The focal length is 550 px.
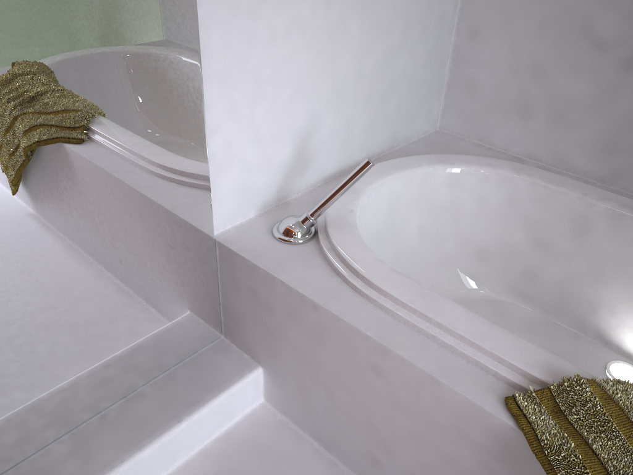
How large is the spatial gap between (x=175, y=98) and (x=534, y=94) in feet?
3.85

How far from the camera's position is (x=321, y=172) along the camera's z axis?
160 centimetres

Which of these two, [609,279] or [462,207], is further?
[462,207]

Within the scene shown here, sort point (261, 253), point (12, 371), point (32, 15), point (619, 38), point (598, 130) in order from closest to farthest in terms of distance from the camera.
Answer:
point (32, 15) < point (12, 371) < point (261, 253) < point (619, 38) < point (598, 130)

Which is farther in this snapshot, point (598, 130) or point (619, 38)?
point (598, 130)

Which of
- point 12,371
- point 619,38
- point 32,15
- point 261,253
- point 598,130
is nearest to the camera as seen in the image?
point 32,15

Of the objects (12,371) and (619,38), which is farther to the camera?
(619,38)

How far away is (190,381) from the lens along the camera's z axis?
139cm

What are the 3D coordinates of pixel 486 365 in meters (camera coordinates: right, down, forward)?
(0.32, 0.24, 1.01)

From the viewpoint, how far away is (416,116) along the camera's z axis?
1.87 meters

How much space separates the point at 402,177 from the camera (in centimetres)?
165

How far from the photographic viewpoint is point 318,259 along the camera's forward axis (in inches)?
51.3

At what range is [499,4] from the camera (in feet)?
5.58

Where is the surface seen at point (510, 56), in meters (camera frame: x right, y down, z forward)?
(0.62, -0.57, 1.74)

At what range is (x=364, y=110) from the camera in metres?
1.64

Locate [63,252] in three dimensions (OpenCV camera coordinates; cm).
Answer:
(-49, 3, 105)

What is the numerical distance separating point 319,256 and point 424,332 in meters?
0.33

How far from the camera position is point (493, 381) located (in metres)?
1.00

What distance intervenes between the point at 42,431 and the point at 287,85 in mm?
966

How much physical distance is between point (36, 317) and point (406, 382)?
0.73 m

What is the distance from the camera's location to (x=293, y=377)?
1354 mm

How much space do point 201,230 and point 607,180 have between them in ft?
4.05

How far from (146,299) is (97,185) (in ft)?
1.05
